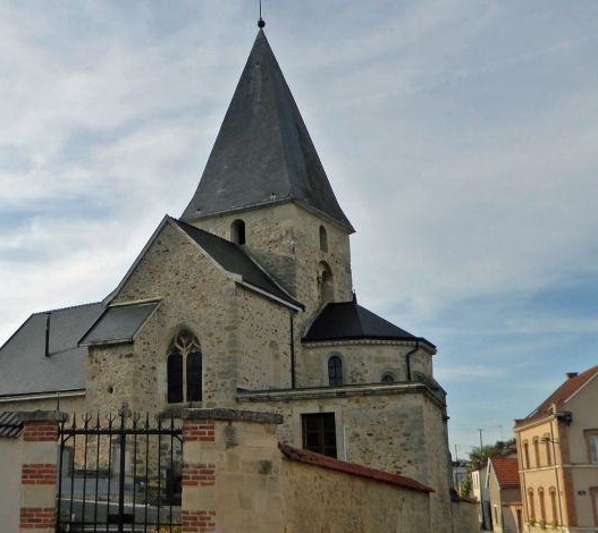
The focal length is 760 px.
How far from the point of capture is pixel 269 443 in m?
9.49

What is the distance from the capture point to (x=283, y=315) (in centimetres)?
2545

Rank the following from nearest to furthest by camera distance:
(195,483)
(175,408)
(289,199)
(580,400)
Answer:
(195,483) → (175,408) → (289,199) → (580,400)

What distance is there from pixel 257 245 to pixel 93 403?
9.10 metres

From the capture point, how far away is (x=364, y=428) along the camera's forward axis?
18991mm

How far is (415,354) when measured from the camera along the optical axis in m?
25.3

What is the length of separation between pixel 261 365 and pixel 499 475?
99.7ft

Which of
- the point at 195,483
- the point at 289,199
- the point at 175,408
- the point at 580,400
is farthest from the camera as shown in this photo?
the point at 580,400

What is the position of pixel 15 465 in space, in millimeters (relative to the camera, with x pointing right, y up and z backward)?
(-3485, -2445, -9262)

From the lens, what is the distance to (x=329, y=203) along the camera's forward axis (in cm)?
3134

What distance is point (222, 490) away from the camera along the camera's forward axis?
9.05 m

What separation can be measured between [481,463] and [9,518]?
55079 millimetres

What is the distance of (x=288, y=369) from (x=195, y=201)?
29.8 ft

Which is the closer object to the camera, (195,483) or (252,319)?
(195,483)

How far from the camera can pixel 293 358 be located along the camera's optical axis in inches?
997

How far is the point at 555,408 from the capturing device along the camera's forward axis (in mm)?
36467

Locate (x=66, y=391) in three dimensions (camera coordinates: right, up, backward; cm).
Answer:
(-844, -455, -2747)

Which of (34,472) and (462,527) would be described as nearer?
(34,472)

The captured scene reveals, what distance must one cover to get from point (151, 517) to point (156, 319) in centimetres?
975

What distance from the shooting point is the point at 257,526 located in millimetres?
9106

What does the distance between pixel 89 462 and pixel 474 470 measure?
48004 millimetres

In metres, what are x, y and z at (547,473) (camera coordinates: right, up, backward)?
(12.40, -10.34, -37.80)

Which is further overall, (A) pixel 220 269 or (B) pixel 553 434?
(B) pixel 553 434
